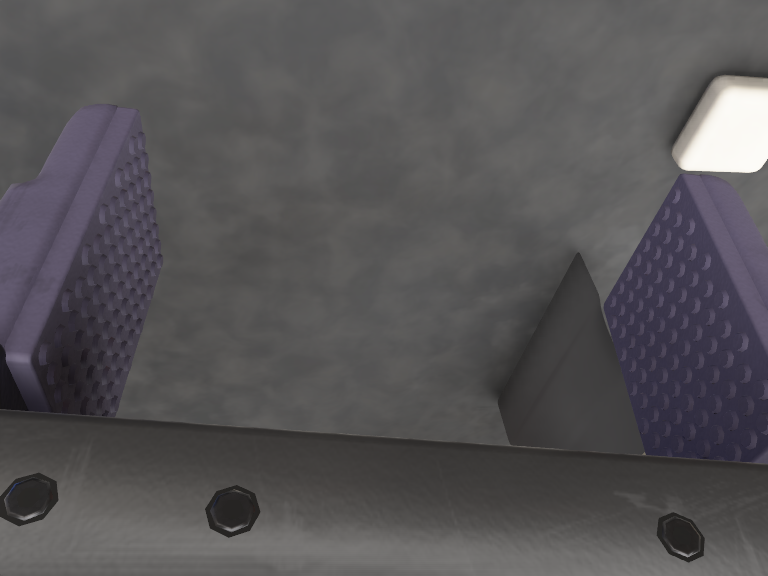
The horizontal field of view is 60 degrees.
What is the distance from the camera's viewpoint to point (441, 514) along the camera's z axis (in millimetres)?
64

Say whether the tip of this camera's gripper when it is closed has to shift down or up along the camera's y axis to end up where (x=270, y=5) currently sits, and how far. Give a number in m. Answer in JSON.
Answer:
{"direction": "up", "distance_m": 0.167}

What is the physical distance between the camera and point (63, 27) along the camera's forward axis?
1.372ft

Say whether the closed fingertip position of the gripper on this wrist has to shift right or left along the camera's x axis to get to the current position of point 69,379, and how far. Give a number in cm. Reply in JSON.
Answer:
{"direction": "left", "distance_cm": 4.6}

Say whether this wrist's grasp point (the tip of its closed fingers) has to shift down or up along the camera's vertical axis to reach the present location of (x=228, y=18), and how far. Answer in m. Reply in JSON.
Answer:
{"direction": "up", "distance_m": 0.159}

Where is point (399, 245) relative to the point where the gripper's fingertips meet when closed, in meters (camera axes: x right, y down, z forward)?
(0.010, -0.026, 0.483)

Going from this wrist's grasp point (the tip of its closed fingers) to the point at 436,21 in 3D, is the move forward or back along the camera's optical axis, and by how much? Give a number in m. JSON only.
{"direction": "forward", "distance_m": 0.321}

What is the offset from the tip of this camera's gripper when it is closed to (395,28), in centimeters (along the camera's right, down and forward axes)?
(0.4, -16.1, 32.1)

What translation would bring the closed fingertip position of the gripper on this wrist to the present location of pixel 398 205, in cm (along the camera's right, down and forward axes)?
(0.9, -5.8, 44.5)

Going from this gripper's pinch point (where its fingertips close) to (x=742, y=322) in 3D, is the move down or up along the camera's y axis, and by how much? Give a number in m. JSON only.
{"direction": "down", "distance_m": 0.018}

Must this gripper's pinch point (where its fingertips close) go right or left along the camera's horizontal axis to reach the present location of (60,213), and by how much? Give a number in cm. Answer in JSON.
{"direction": "left", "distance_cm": 4.8}

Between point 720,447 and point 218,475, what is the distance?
0.256 feet

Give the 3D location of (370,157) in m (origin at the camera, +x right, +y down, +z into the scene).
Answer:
(-0.011, -0.103, 0.532)

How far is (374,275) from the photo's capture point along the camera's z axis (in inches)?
25.21

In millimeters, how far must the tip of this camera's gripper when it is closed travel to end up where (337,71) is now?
368

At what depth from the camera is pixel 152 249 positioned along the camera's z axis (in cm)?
12.7

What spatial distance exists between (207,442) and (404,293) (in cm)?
60.4

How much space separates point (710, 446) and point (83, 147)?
10.7 centimetres

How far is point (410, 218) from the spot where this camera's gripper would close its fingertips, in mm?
462

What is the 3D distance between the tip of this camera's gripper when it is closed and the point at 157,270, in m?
0.05
